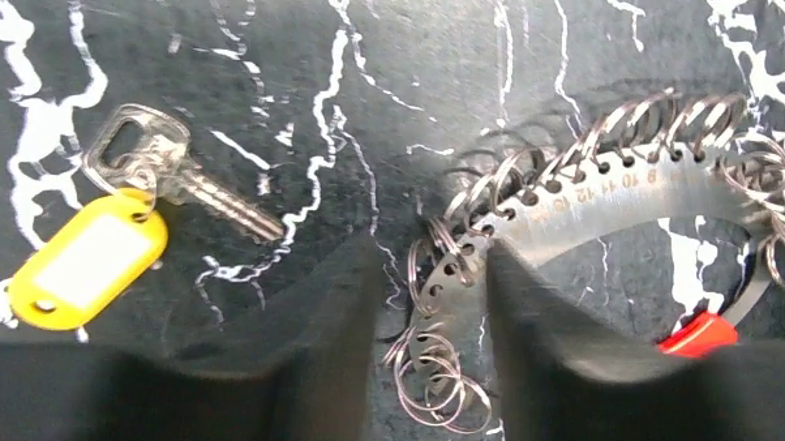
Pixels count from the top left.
Based on this wrist cam shot, is the yellow tag left of where the TCP is now?
[A] Yes
[B] No
Answer:
A
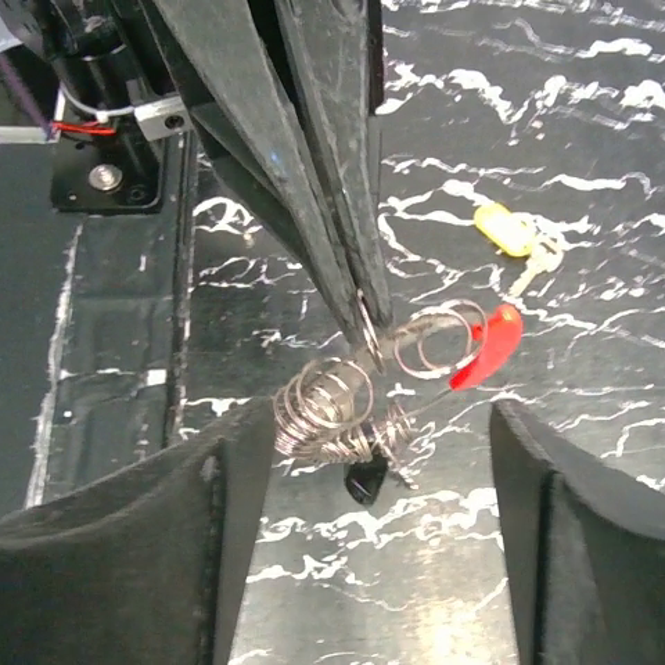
Based on this wrist cam shot, is the yellow tag left of where the TCP is now?
[A] Yes
[B] No
Answer:
B
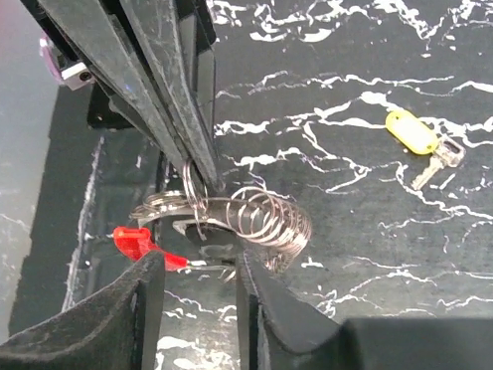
Based on this wrist cam shot, is the yellow tag left of where the TCP is now?
[A] Yes
[B] No
Answer:
B
